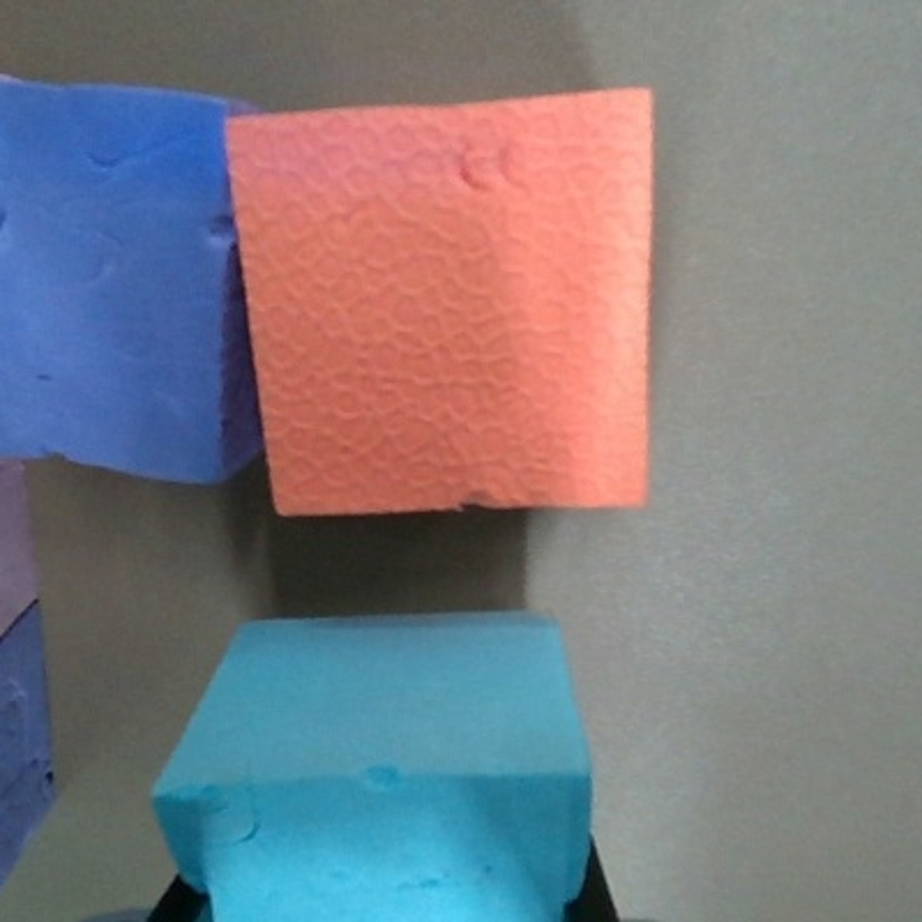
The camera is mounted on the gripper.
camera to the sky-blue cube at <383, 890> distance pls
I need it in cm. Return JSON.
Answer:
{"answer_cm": 12.7}
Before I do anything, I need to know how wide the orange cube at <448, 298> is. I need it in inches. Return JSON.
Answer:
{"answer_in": 2.3}
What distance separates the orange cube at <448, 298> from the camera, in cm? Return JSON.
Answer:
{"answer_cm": 12.9}
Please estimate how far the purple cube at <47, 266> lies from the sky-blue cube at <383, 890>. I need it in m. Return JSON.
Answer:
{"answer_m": 0.106}
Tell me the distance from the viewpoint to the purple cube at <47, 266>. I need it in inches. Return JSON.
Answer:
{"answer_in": 5.3}
